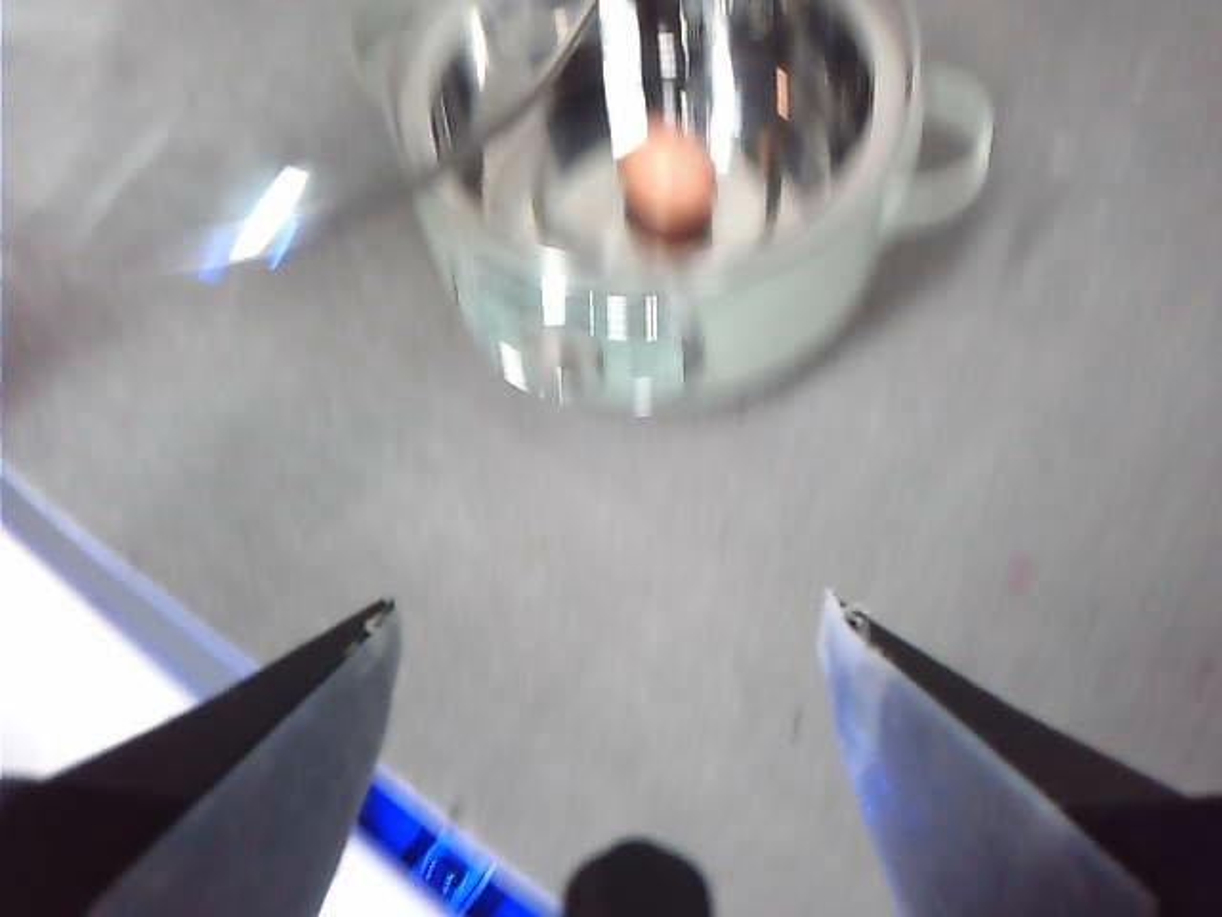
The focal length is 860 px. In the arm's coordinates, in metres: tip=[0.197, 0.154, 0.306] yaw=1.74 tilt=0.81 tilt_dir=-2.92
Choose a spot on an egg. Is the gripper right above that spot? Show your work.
Egg: pixel (667, 182)
Where the gripper would land: (654, 780)
Error right in the picture ≈ 0.009 m
Error up in the picture ≈ 0.299 m
Picture right, in the arm's axes = (cos(yaw), sin(yaw)) = (cos(1.74), sin(1.74)) = (-0.168, 0.986)
Picture up, in the arm's axes = (-sin(yaw), cos(yaw)) = (-0.986, -0.168)
Move = error right · picture right + error up · picture up = 0.009 · (-0.168, 0.986) + 0.299 · (-0.986, -0.168) = (-0.296, -0.041) m
Goal = tip + move = (0.197, 0.154) + (-0.296, -0.041) = (-0.099, 0.113) m
Length of the move = √((-0.296)² + (-0.041)²) = 0.299 m
Lined up (within 0.02 m)? 0.299 ≥ 0.02, so no
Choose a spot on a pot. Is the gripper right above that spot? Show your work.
Pot: pixel (764, 287)
Where the gripper would land: (654, 780)
Error right in the picture ≈ 0.049 m
Error up in the picture ≈ 0.181 m
Picture right, in the arm's axes = (cos(yaw), sin(yaw)) = (cos(1.74), sin(1.74)) = (-0.168, 0.986)
Picture up, in the arm's axes = (-sin(yaw), cos(yaw)) = (-0.986, -0.168)
Move = error right · picture right + error up · picture up = 0.049 · (-0.168, 0.986) + 0.181 · (-0.986, -0.168) = (-0.187, 0.018) m
Goal = tip + move = (0.197, 0.154) + (-0.187, 0.018) = (0.010, 0.172) m
Length of the move = √((-0.187)² + 0.018²) = 0.188 m
Lined up (within 0.02 m)? 0.188 ≥ 0.02, so no
